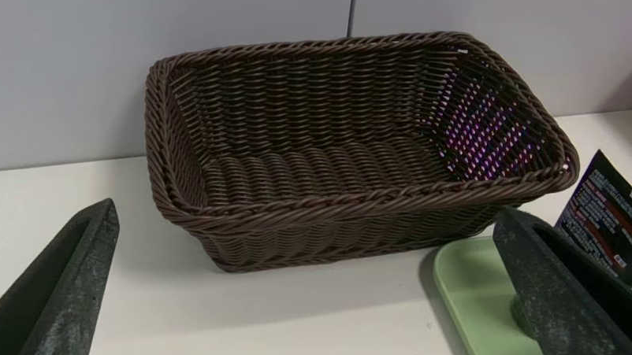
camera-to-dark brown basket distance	49.5cm
